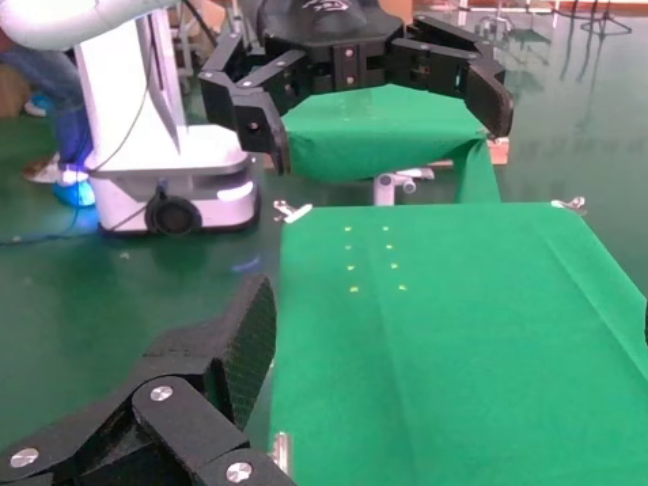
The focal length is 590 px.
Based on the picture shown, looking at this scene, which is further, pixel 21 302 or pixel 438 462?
pixel 21 302

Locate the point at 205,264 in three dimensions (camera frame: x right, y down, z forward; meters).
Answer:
(-0.368, 0.068, 1.984)

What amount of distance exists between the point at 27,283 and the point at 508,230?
5.043ft

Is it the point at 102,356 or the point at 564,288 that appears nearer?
the point at 564,288

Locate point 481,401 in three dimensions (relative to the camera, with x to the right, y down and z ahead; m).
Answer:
(0.195, 0.197, 0.711)

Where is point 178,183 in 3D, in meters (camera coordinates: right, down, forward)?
(-0.476, -0.197, 2.102)

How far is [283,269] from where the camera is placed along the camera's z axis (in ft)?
3.296

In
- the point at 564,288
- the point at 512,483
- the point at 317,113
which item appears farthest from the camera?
the point at 317,113

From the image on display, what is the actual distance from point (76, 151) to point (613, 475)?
225.9 centimetres

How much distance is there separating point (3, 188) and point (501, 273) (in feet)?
7.247

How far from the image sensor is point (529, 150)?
2687 millimetres

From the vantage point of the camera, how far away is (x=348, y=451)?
670 mm

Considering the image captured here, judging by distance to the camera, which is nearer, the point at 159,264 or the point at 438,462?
the point at 438,462

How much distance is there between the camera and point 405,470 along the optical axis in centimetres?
64.0

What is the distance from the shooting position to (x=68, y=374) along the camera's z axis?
161.2cm

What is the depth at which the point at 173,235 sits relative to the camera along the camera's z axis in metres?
2.140

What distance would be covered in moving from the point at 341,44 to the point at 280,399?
0.537m

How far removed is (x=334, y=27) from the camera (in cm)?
31.5

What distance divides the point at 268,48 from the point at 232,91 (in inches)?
2.55

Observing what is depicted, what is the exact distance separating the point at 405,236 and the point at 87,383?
3.159 feet

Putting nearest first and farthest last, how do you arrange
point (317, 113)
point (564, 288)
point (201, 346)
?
point (201, 346) → point (564, 288) → point (317, 113)

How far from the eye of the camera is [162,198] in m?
2.102

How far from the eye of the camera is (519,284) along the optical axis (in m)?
0.901
